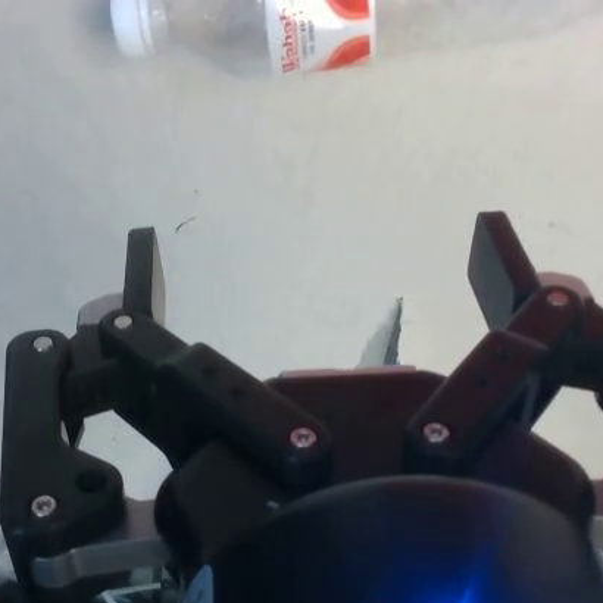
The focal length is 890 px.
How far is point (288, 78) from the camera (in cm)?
49.0
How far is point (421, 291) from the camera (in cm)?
59.4
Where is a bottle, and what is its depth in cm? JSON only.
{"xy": [278, 37], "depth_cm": 41.0}
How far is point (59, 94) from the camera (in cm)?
49.8
